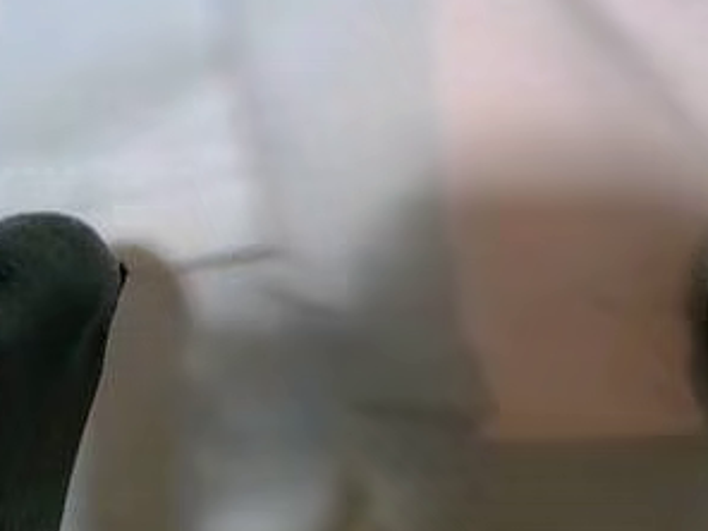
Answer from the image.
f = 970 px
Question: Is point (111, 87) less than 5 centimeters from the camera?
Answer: nope

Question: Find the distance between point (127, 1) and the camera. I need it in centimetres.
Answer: roughly 11.3 centimeters

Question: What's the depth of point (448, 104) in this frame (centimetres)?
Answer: roughly 10.6 centimeters

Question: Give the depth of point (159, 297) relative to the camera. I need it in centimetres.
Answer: roughly 11.2 centimeters

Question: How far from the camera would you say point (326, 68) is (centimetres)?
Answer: roughly 10.7 centimeters

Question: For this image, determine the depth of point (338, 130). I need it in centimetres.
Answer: roughly 10.7 centimeters

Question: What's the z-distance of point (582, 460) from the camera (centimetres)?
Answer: roughly 10.7 centimeters

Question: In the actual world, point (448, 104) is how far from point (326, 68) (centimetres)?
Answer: roughly 1.4 centimeters

